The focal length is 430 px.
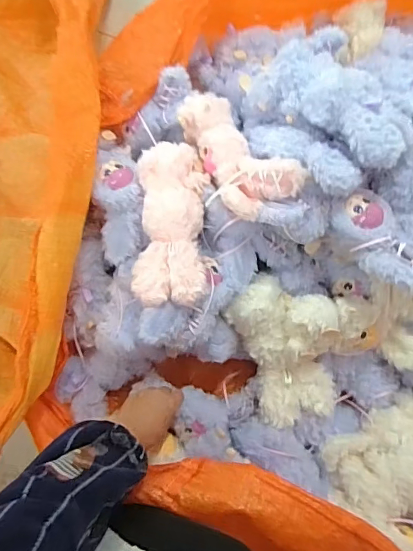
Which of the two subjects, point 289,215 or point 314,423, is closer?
point 289,215

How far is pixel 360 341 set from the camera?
640mm

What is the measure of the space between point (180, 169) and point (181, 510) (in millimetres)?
422

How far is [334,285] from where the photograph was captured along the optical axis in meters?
0.688

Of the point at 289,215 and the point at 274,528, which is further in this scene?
the point at 289,215

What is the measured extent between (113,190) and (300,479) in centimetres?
51.0

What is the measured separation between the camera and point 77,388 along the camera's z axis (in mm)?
682

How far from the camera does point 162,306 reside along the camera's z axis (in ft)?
2.001

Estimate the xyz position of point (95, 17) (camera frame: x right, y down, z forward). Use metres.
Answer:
(-0.199, -0.463, 0.702)

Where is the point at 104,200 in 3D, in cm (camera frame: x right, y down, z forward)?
(-15.5, -11.6, 62.3)

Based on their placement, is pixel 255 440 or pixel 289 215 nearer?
pixel 289 215

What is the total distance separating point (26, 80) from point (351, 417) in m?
0.833

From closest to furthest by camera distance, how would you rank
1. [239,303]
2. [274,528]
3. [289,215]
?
[274,528] < [289,215] < [239,303]

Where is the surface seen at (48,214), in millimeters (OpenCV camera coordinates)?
(-220, -86, 568)

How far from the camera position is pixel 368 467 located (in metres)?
0.662

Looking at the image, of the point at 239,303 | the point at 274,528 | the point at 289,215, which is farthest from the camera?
the point at 239,303

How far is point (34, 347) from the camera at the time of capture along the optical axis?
504 mm

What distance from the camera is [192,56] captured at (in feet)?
2.383

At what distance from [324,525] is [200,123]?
0.520 meters

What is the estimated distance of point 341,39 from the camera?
2.221 feet

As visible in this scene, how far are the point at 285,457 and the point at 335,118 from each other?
1.614 ft

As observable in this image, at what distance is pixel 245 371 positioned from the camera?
2.471 ft

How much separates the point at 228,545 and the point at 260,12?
0.891 m
